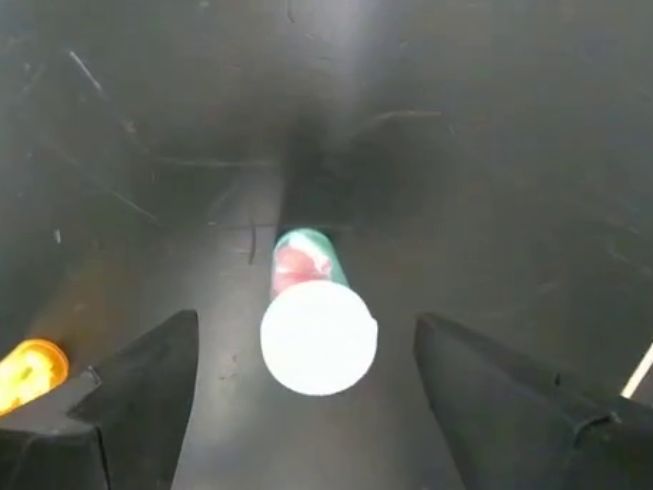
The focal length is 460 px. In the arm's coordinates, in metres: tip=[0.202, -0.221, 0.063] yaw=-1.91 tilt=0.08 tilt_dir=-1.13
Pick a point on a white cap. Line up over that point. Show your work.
White cap: pixel (317, 329)
Where the gripper would land: (306, 319)
Error right in the image ≈ 0.003 m
Error up in the image ≈ -0.003 m
Image right, in the arm's axes = (cos(yaw), sin(yaw)) = (cos(-1.91), sin(-1.91)) = (-0.333, -0.943)
Image up, in the arm's axes = (-sin(yaw), cos(yaw)) = (0.943, -0.333)
Move = error right × image right + error up × image up = 0.003 × (-0.333, -0.943) + (-0.003) × (0.943, -0.333) = (-0.004, -0.002) m
Goal = tip + move = (0.202, -0.221) + (-0.004, -0.002) = (0.198, -0.223) m
Distance to move = √((-0.004)² + (-0.002)²) = 0.004 m
Already lined up (within 0.02 m)? 0.004 < 0.02, so yes
